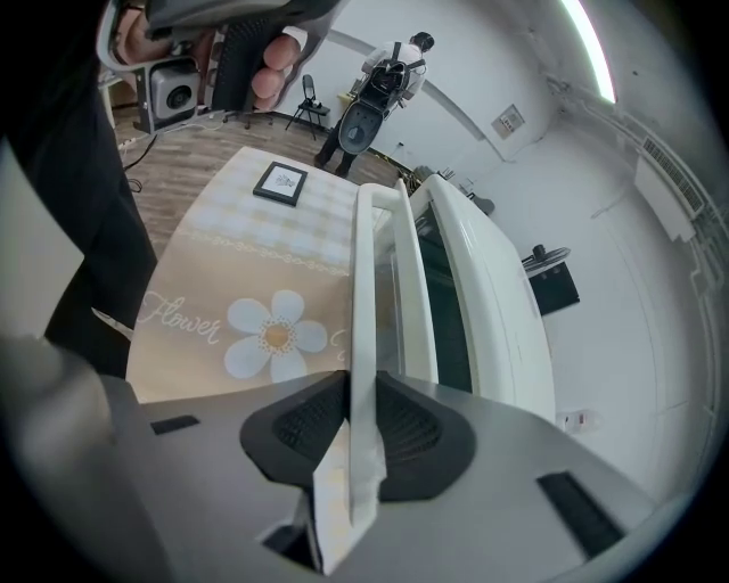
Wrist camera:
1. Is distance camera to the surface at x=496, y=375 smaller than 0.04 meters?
no
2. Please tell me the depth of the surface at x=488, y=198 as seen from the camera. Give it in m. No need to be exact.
2.6 meters
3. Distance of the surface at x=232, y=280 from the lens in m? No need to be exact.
0.3 meters
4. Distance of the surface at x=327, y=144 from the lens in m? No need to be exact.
1.5 meters
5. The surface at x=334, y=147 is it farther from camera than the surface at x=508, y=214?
no
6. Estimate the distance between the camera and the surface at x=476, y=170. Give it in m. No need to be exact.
2.5 meters
